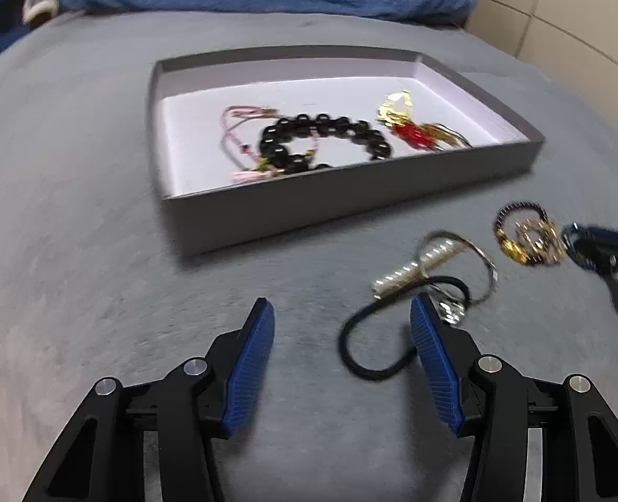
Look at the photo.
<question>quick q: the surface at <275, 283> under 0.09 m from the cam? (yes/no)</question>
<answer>No.</answer>
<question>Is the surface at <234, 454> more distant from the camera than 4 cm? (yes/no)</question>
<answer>Yes.</answer>
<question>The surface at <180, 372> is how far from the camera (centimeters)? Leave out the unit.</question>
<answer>7.6</answer>
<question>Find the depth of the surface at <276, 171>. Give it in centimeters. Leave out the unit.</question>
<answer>17.4</answer>
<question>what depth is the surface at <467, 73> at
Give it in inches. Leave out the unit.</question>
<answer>17.0</answer>
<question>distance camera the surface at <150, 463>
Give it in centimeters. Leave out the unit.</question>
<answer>8.4</answer>
